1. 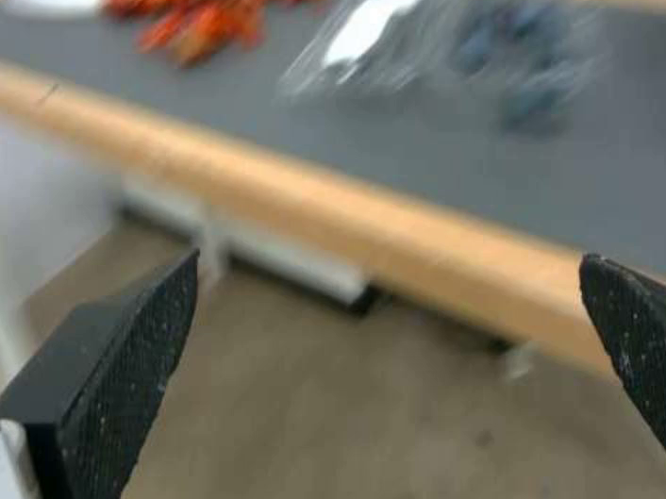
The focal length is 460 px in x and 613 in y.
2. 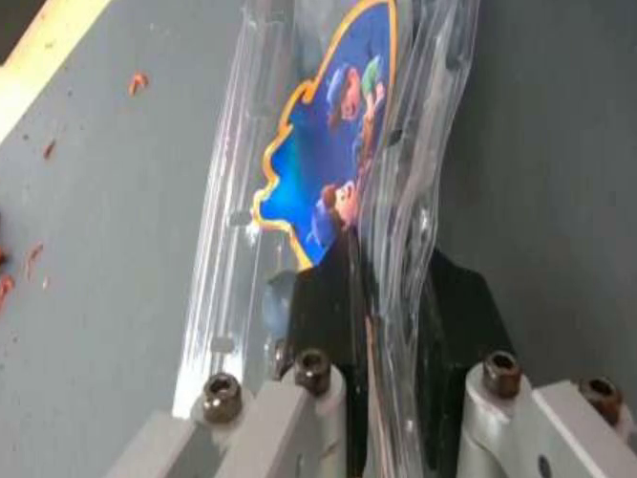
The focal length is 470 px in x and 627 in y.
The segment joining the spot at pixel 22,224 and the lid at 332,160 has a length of 345 mm.
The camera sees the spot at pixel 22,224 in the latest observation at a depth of 389 mm.
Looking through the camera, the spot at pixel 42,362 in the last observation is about 299 mm away.
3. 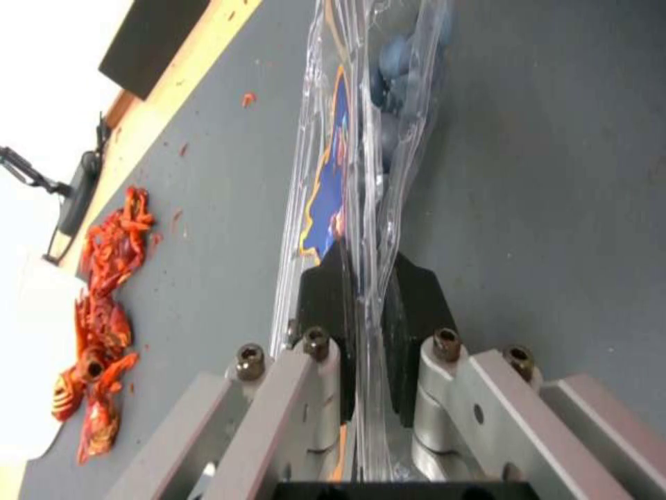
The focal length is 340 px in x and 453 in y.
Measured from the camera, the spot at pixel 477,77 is 170 mm away.
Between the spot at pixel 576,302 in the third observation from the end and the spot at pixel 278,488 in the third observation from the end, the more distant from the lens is the spot at pixel 278,488 in the third observation from the end.
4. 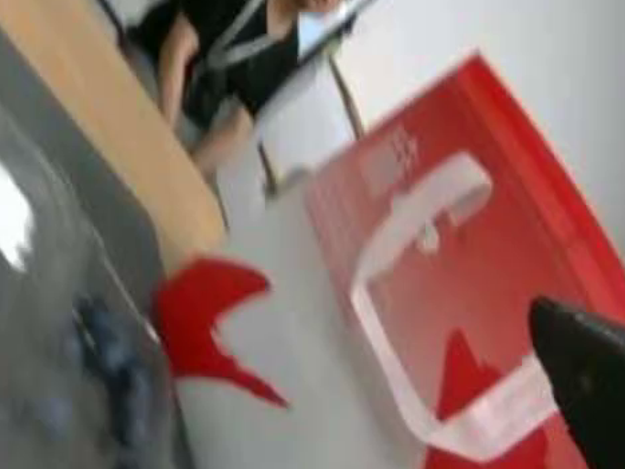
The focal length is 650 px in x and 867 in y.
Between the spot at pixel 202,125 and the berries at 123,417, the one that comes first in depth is the berries at 123,417.
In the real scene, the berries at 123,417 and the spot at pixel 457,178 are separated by 245 mm, point to point.
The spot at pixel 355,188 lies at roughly 513 mm from the camera.
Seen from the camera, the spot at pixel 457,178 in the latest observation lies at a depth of 452 mm.
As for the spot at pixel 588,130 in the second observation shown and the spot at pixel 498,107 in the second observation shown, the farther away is the spot at pixel 498,107 in the second observation shown.
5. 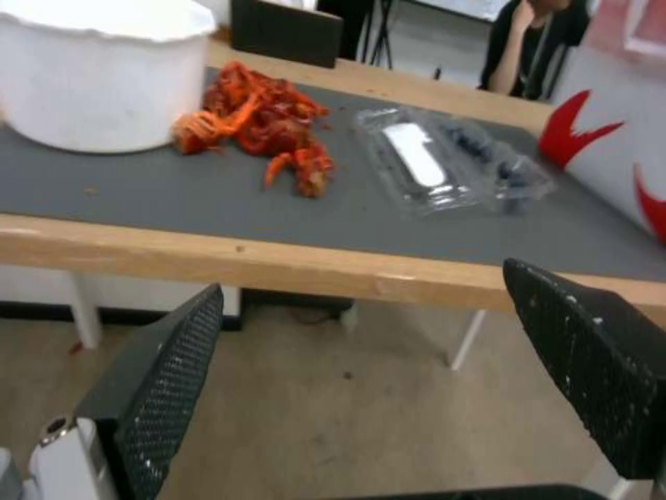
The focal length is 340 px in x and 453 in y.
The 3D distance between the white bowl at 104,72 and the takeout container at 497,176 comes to 448 mm.
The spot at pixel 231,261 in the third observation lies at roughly 278 mm from the camera.
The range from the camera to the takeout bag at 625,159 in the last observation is 465 mm.
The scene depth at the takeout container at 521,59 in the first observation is 361 mm.
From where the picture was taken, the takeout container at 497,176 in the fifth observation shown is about 444 mm away.
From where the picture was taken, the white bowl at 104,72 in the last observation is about 292 mm away.
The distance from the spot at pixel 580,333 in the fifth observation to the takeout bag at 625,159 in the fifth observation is 535 mm.
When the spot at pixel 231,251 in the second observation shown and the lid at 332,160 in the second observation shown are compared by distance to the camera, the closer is the lid at 332,160 in the second observation shown.
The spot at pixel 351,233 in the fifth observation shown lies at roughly 322 mm from the camera.
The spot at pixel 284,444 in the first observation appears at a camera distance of 1048 mm.
